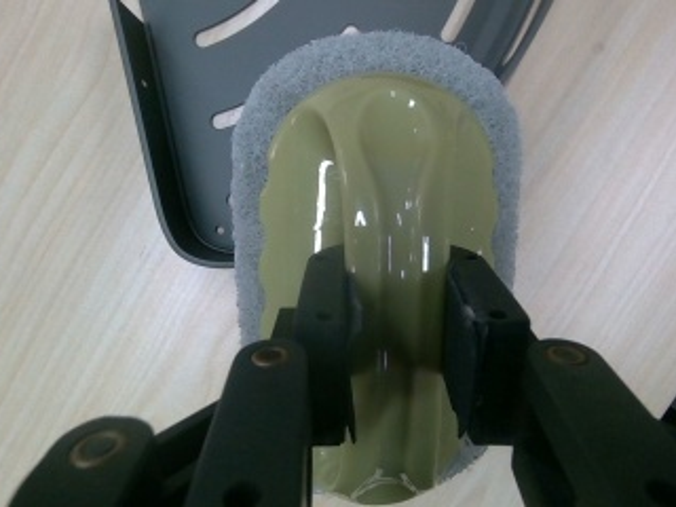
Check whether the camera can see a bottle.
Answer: no
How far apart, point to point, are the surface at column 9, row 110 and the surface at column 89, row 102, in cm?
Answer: 4.0 cm
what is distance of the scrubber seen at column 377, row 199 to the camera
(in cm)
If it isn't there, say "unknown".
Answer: 9.2 cm
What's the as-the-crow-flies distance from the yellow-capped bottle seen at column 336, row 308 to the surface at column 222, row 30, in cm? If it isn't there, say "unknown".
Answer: unknown
